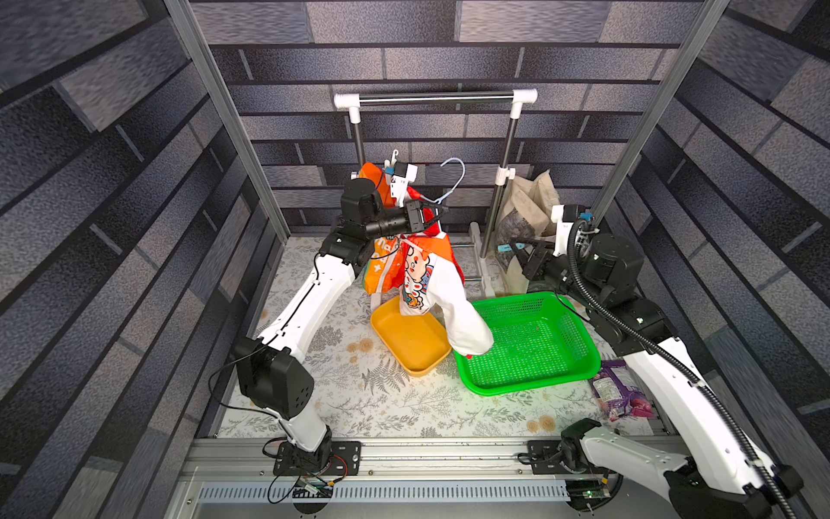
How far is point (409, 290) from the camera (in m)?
0.801
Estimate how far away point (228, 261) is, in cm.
91.0
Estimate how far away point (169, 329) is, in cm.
69.5
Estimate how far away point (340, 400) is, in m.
0.844
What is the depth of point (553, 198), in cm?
99.1
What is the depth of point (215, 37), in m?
0.760
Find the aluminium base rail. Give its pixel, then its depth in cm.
(493, 478), 74.7 cm
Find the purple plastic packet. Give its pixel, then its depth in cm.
(610, 388), 81.8 cm
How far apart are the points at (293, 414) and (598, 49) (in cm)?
105.5
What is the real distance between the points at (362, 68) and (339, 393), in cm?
87.2
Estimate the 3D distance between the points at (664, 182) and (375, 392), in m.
0.983
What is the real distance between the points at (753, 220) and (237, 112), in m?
1.269
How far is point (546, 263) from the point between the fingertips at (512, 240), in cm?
10.4
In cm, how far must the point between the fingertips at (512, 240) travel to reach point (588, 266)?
18.6
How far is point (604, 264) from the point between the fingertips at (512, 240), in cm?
21.0
